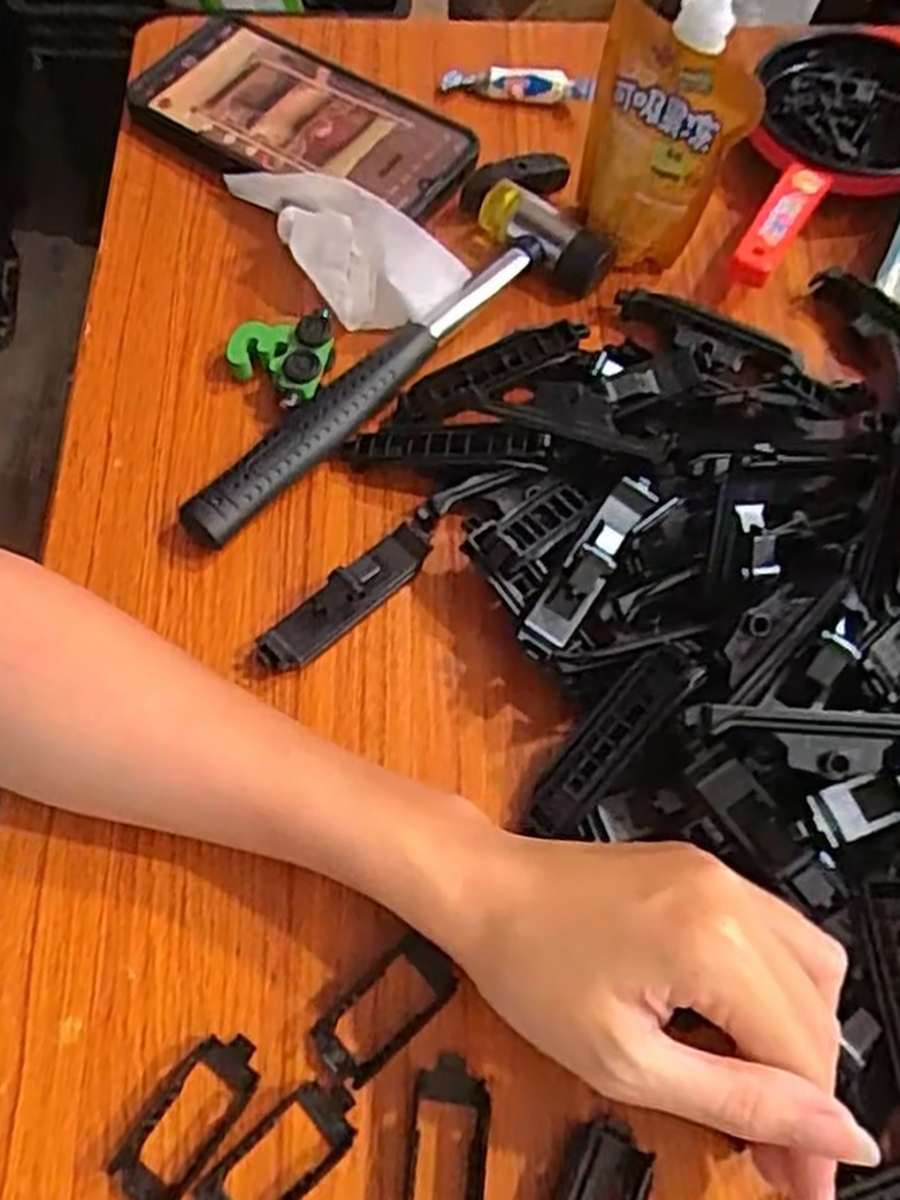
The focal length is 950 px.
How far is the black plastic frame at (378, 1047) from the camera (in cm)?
29.4
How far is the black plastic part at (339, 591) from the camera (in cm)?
35.0
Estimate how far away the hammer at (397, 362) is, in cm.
38.6
